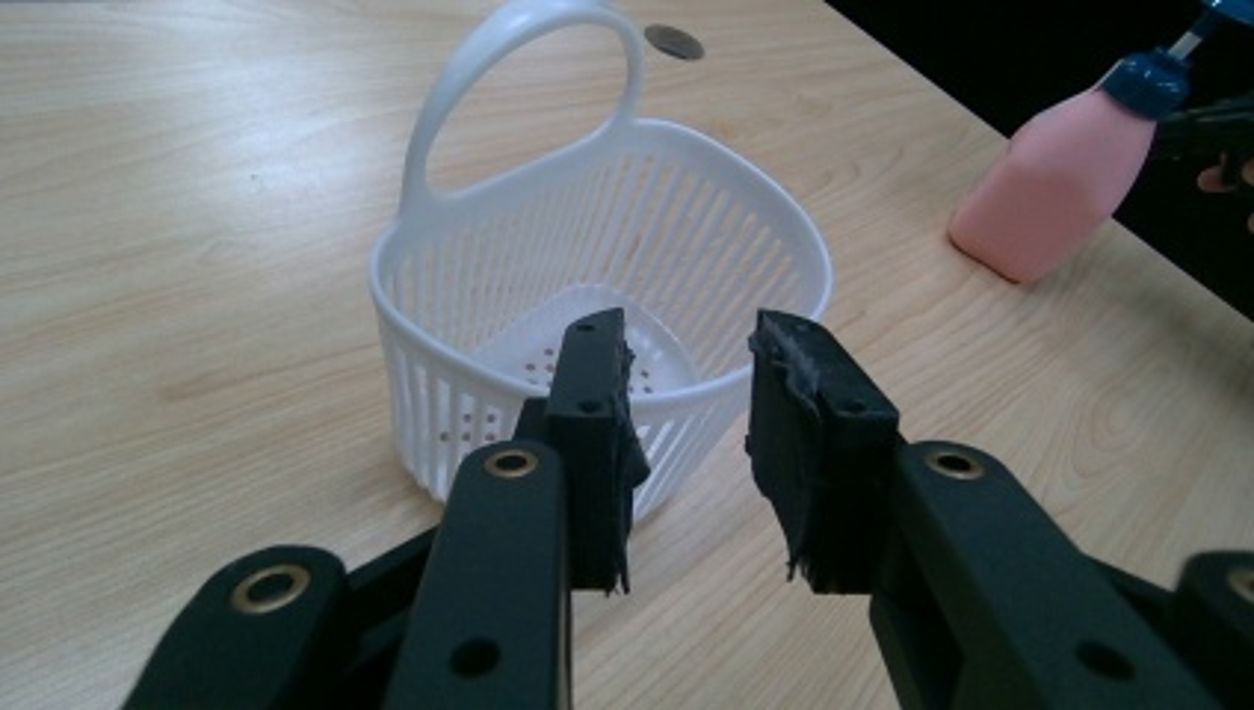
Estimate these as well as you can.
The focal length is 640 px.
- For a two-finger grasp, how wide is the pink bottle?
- 6.7 centimetres
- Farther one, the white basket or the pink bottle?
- The pink bottle
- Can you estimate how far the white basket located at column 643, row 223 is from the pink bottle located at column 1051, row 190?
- 29.6 centimetres
